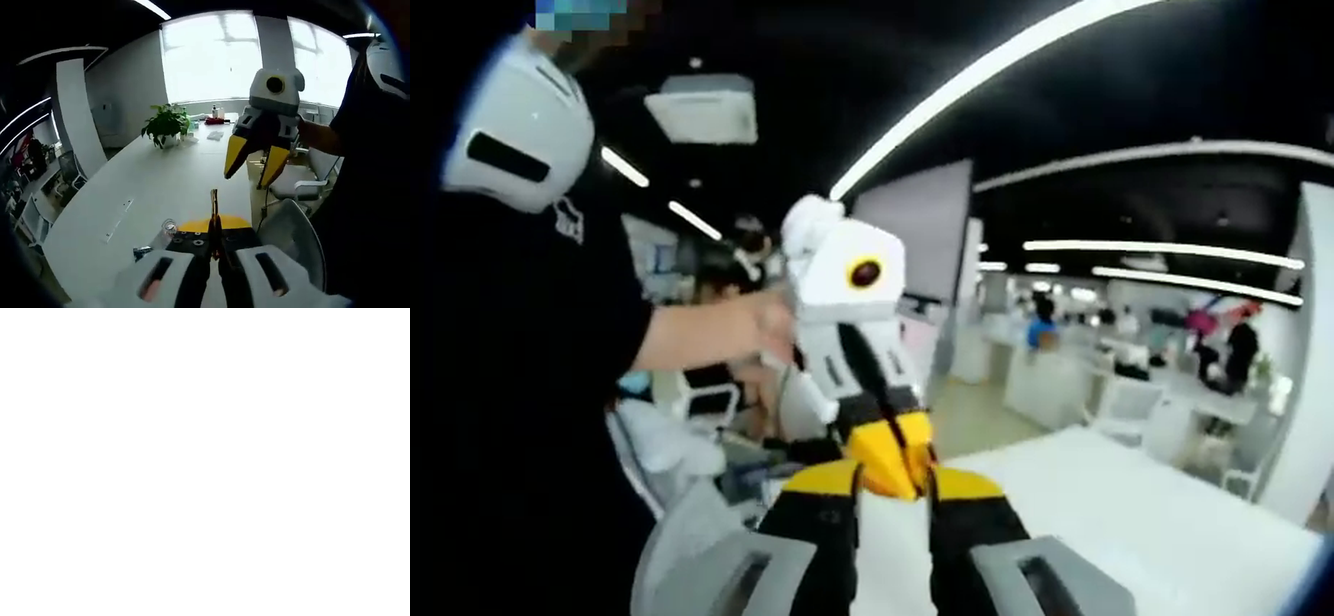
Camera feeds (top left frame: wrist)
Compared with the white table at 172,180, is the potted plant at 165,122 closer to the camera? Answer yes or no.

No

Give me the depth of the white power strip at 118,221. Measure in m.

0.481 m

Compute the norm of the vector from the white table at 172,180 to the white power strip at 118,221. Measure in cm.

37.5 cm

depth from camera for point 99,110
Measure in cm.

252.5 cm

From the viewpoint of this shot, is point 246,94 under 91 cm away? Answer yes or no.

No

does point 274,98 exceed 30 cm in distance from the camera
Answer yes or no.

No

